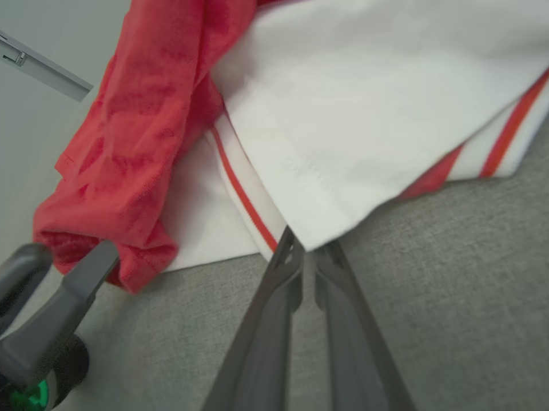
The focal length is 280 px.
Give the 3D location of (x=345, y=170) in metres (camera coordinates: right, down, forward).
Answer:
(0.021, -0.010, 0.082)

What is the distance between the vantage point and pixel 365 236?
9.0 cm

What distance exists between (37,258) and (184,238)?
57 millimetres

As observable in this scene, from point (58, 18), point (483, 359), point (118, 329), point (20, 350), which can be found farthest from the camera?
point (58, 18)

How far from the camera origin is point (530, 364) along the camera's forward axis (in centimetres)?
6.3

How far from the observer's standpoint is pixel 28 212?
300 millimetres

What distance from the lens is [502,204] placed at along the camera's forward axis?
0.071 m

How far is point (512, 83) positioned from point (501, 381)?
76 millimetres

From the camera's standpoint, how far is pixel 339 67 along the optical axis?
92 millimetres

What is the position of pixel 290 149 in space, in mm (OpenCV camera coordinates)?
(6, -18, 92)

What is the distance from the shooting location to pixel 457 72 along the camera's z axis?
0.236 ft

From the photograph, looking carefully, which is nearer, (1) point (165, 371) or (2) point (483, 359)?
(2) point (483, 359)

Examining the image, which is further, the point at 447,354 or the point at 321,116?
the point at 321,116

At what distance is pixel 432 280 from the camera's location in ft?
0.253

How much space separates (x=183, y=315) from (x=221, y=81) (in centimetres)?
10.5

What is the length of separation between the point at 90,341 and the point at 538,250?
21.5 centimetres

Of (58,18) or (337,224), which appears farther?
(58,18)

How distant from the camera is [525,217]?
0.067 metres

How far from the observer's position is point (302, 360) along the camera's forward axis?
0.311ft

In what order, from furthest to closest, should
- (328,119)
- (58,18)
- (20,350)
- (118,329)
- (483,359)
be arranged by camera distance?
(58,18)
(118,329)
(20,350)
(328,119)
(483,359)

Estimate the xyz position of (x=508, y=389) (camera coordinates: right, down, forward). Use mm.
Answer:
(59, 47, 65)

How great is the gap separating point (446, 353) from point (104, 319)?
0.558 feet

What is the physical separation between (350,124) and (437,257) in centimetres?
4.7
